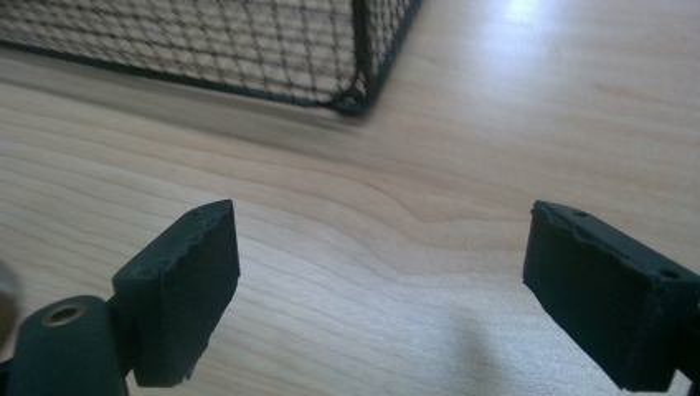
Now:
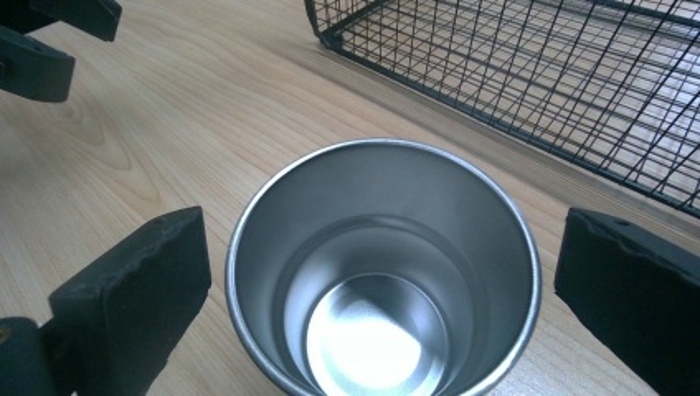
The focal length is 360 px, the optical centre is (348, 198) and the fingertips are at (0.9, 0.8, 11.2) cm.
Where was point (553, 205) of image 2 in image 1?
[178, 134]
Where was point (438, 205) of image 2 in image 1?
out of view
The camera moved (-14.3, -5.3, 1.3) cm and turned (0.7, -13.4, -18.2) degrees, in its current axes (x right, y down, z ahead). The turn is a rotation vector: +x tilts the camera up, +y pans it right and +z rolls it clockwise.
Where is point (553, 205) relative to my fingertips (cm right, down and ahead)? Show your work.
In image 1: (178, 134)
Lens distortion: small
Without the rotation = (178, 134) rotated by (-0.7, 13.4, 18.2) degrees = (296, 109)
Shift in x = 296 - 553 = -257 px
Pixels from centre = 296 - 348 = -52 px
Depth = (focal length * move right - pixels from centre * move ahead) / shift = (360 * (-14.3) - (-52) * 1.3) / (-257) = (-5148 - (-67.6)) / (-257) = -5080.4 / (-257) = 19.8 cm
Right of the camera = (x - centre x) * depth / focal length = (553 - 348) * 19.8 / 360 = 11.3 cm
Down from the camera = (y - centre y) * depth / focal length = (205 - 198) * 19.8 / 360 = 0.4 cm
From the fingertips = (right, down, depth) - fingertips = (11.3, 0.4, 19.8) - (0.9, 0.8, 11.2) = (10.4, -0.4, 8.6) cm
Would the fingertips close on that exact spot? no
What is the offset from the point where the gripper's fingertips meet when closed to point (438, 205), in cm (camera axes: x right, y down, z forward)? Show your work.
In image 1: out of view, so can't triangulate
Estimated depth ~ 12.4 cm
Right of the camera = (x - centre x) * depth / focal length = (438 - 348) * 12.4 / 360 = 3.1 cm
Down from the camera = (y - centre y) * depth / focal length = (205 - 198) * 12.4 / 360 = 0.2 cm
From the fingertips = (right, down, depth) - fingertips = (3.1, 0.2, 12.4) - (0.9, 0.8, 11.2) = (2.2, -0.6, 1.2) cm
Would the fingertips close on that exact spot? maybe
